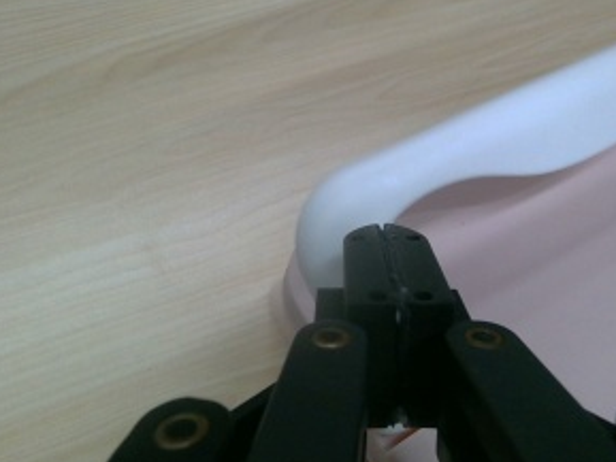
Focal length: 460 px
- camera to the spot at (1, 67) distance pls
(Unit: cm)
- I'd estimate 31.3 cm.
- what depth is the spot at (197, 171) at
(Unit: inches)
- Depth: 12.8 in.
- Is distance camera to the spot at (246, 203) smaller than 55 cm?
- Yes.
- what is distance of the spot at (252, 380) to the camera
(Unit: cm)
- Around 31.1 cm.
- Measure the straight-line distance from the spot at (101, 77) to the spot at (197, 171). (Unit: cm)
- Just about 9.0 cm.
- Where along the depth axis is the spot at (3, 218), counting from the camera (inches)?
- Looks like 11.8 in.
